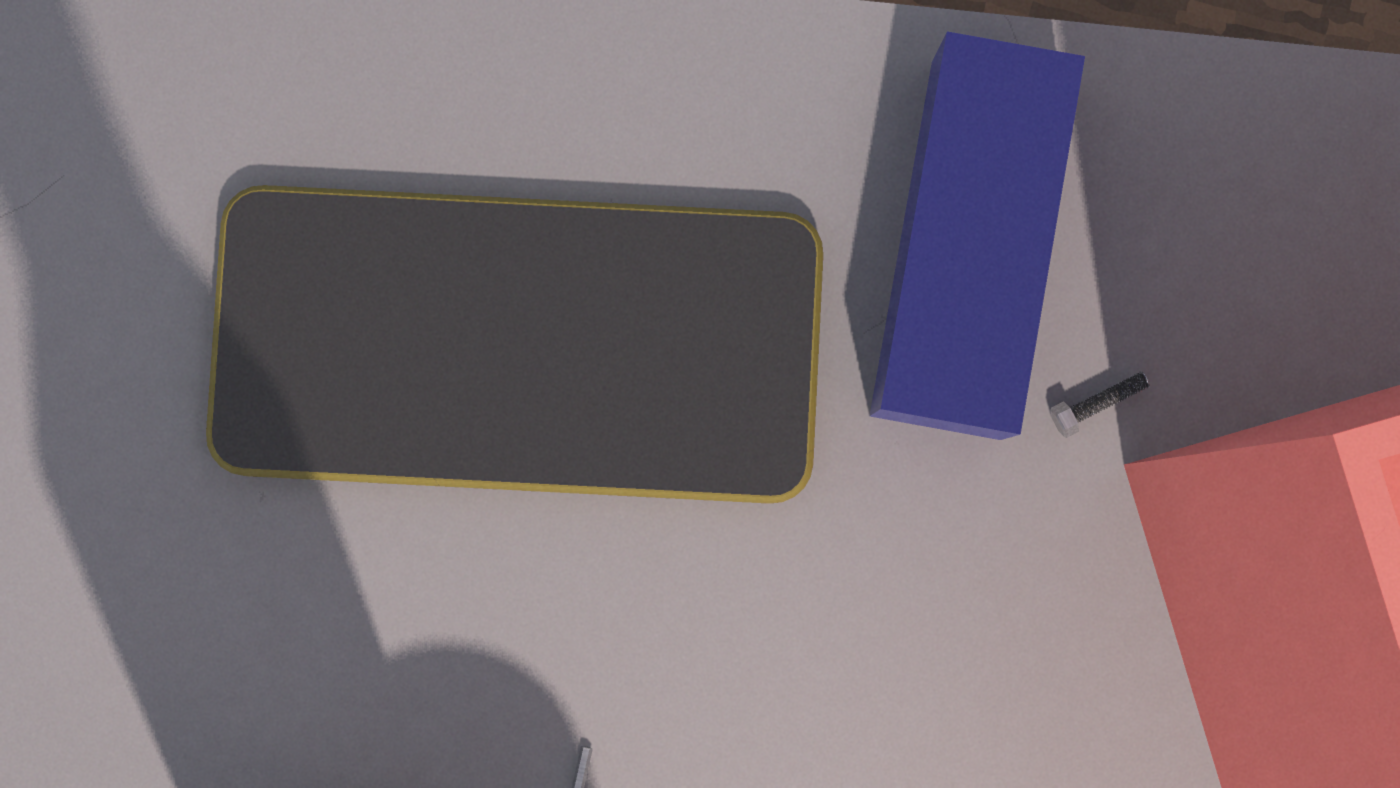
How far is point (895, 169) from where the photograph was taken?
51.6cm

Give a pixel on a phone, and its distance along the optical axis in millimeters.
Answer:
(515, 344), 505 millimeters

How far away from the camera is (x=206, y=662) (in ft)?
1.665

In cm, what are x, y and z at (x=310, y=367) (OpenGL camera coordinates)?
(-10.3, 0.7, -50.5)

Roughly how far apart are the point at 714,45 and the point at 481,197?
76 mm

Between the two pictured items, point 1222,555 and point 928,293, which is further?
point 928,293

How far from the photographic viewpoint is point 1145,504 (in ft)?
1.638

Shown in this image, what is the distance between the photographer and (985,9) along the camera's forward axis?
141.9cm

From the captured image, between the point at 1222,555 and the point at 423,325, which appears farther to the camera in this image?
the point at 423,325

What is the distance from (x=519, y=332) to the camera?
50.5cm

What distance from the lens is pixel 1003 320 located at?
0.481 metres

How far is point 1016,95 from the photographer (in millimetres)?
485

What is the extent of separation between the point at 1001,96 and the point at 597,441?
137 mm

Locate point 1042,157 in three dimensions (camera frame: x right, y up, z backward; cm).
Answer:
(8.7, 6.0, -48.4)

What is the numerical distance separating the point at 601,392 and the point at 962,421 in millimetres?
96

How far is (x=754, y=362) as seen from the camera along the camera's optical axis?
0.505 metres

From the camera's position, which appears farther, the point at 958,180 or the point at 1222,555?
the point at 958,180

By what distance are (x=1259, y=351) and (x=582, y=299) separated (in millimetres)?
182
